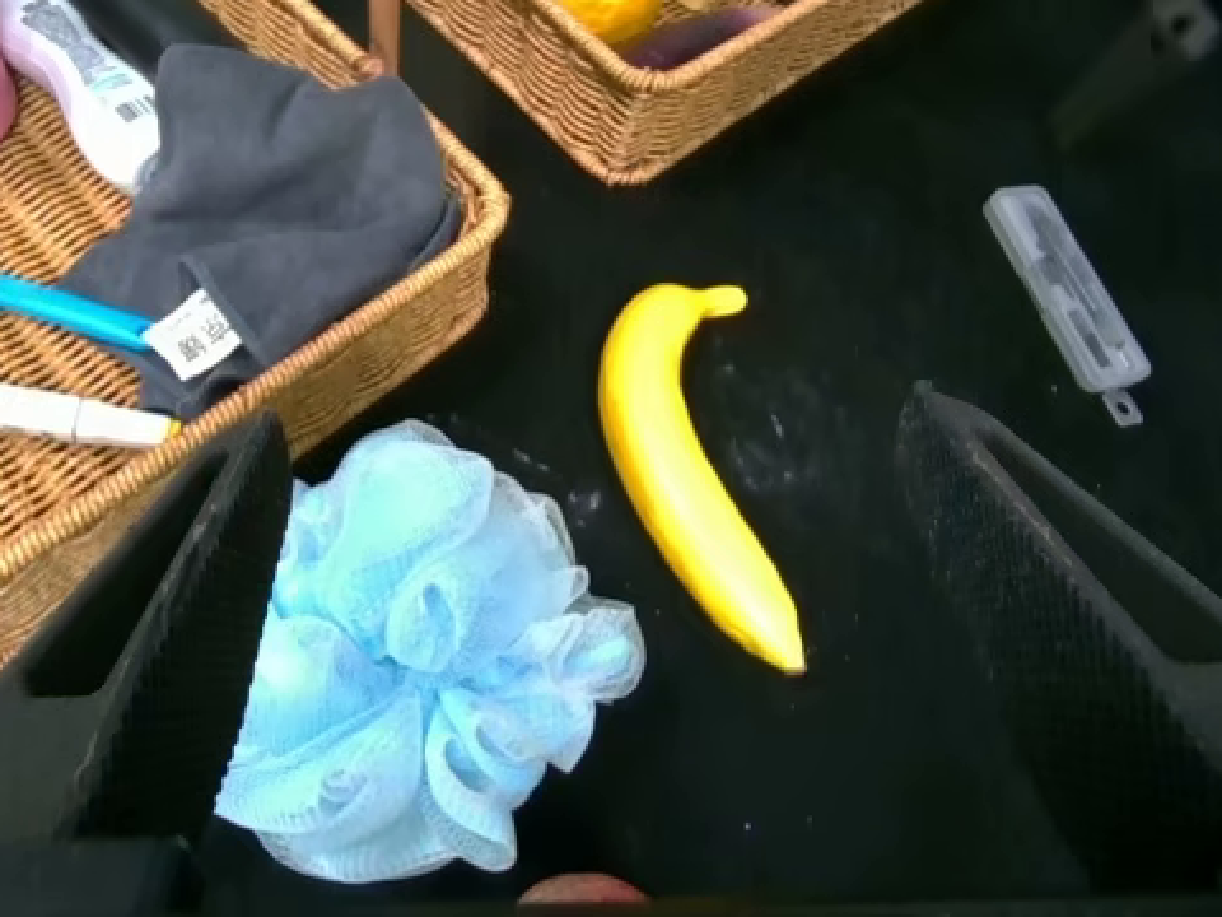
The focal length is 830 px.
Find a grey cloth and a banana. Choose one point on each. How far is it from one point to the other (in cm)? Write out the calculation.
Grey cloth: at (296, 205), depth ≈ 33.8 cm
Banana: at (691, 520), depth ≈ 33.4 cm
Difference across the image ≈ 20.7 cm
Depth difference = 33.8 - 33.4 = 0.4 cm
Total distance = √(difference across the image² + depth difference²) = √(20.7² + 0.4²) = 20.7 cm
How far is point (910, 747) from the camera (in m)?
0.33
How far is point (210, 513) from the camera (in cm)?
9.8
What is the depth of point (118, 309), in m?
0.35
